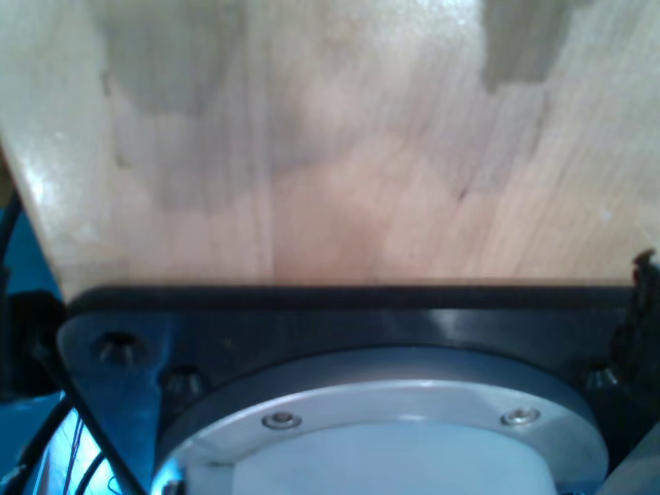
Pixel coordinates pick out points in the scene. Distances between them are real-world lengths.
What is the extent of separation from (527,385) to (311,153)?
7.1 centimetres

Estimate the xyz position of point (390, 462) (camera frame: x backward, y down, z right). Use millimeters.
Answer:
(-131, 44, 13)

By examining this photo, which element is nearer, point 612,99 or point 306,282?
point 612,99

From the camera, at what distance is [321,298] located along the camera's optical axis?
0.432 ft

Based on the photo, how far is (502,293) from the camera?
0.438ft

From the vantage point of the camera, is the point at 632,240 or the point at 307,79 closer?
the point at 307,79

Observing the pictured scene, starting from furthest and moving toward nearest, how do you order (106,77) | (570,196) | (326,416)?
1. (326,416)
2. (570,196)
3. (106,77)

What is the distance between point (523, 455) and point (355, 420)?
4.2cm

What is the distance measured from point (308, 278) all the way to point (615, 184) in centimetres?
6.0

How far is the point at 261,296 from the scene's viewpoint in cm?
13.1

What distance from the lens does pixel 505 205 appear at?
0.382 feet

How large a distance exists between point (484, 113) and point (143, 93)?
2.11 inches

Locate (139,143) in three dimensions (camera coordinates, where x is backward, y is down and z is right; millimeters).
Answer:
(-103, -18, -31)

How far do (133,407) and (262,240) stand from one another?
0.199ft

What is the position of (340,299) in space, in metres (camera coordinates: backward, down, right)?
(-0.132, 0.010, 0.003)

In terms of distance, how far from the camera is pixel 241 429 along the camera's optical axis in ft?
0.458

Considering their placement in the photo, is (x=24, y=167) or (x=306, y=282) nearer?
(x=24, y=167)

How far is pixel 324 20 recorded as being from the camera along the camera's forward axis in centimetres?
8.9

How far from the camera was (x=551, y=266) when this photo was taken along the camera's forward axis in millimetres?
129

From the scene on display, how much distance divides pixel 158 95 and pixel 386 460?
0.277 ft

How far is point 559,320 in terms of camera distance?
134 mm

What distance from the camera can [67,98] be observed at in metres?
0.096

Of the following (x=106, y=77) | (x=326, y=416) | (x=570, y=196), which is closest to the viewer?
(x=106, y=77)
